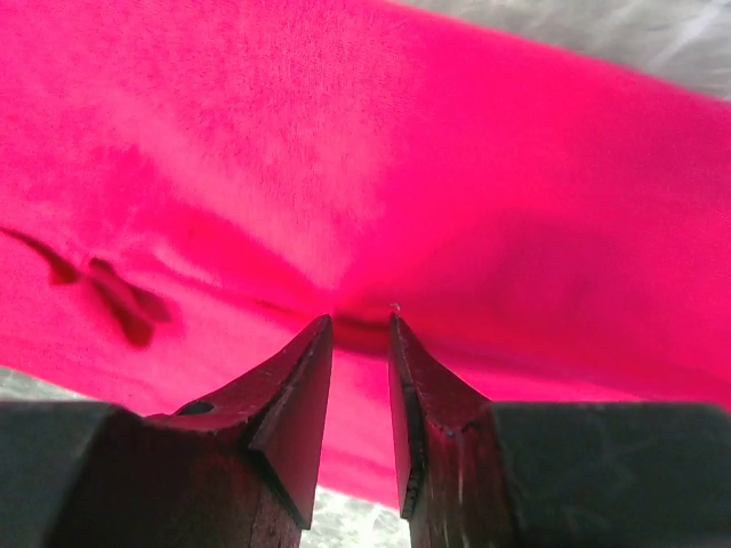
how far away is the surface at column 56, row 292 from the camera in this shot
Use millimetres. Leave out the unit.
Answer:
173
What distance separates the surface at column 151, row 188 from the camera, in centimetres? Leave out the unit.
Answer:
15
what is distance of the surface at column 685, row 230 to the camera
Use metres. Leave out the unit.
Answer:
0.13
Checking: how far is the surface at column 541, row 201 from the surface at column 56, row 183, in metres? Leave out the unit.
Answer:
0.16
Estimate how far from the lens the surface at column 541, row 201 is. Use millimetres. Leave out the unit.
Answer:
131
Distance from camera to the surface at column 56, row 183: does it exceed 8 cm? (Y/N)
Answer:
Y
